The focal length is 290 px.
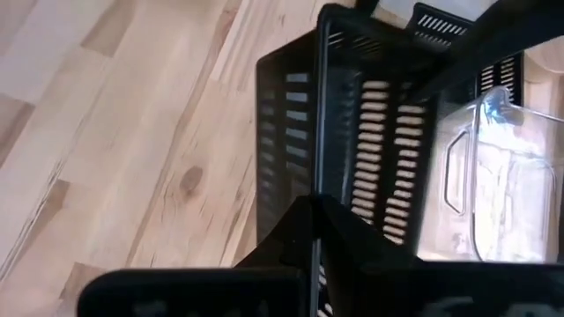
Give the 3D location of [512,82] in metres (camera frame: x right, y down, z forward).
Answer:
(0.310, -0.107, 0.389)

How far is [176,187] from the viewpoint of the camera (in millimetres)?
285

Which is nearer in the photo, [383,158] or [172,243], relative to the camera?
[383,158]

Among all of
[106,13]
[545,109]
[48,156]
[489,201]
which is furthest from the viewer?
[545,109]

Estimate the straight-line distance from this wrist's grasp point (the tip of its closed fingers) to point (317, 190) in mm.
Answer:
8

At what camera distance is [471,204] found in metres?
0.366

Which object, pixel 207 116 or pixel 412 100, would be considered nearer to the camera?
pixel 412 100

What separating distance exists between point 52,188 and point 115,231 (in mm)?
68

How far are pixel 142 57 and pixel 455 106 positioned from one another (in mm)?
389

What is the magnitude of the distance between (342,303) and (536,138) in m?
0.488

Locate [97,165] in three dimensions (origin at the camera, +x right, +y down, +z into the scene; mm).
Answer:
(-181, 4, 271)

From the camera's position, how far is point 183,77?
0.996 feet

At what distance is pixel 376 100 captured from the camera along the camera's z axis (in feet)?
0.640

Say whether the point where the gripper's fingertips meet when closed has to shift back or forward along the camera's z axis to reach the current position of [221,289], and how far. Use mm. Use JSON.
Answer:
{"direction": "back", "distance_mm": 74}

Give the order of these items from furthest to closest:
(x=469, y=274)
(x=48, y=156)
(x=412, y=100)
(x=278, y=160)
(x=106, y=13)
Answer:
(x=106, y=13) > (x=48, y=156) > (x=412, y=100) > (x=278, y=160) > (x=469, y=274)

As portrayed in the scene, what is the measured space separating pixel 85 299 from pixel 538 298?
57 millimetres

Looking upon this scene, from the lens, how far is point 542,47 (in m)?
0.397

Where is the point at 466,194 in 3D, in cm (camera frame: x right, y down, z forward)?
(23.2, 4.4, 36.7)

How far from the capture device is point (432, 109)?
17.9 cm

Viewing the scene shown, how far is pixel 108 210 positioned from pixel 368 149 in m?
0.241

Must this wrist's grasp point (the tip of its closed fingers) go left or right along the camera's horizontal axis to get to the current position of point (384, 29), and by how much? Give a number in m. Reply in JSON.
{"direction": "right", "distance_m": 0.038}

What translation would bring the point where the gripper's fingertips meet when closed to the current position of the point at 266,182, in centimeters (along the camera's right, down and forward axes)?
(-2.2, -0.5, 5.9)

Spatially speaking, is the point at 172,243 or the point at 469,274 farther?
the point at 172,243

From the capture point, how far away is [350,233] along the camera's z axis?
0.074 m

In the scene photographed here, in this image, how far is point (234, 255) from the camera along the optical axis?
0.946ft

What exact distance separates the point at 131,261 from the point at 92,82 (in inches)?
7.04

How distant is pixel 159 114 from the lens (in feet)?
0.957
